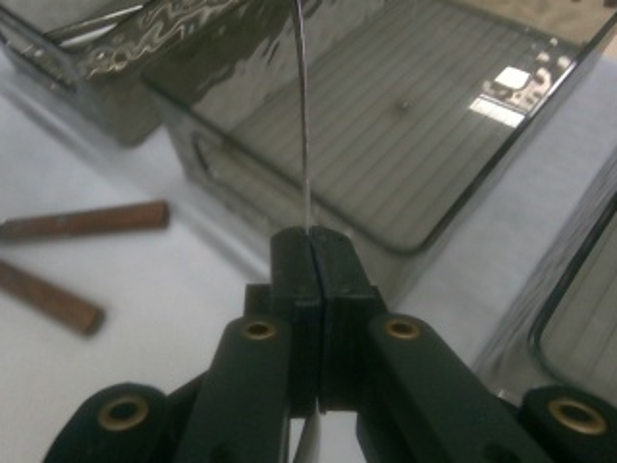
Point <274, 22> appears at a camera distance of 0.247 m.
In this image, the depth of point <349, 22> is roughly 0.311 m.
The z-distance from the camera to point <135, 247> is 0.231 m.
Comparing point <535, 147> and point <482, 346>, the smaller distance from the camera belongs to point <482, 346>.
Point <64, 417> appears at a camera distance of 0.186 m.
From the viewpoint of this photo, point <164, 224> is 0.234 m away.
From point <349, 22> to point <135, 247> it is 0.222 m.
